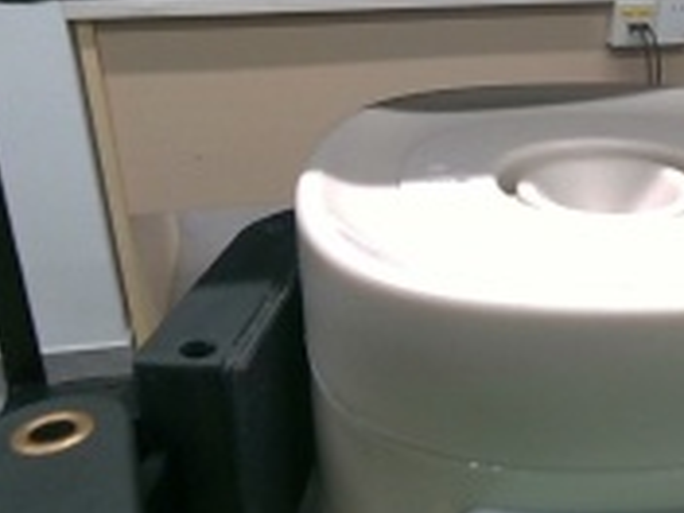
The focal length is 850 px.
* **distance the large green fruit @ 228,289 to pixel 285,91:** No large green fruit in this image
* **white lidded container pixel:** 627,367
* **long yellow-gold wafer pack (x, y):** No long yellow-gold wafer pack in view
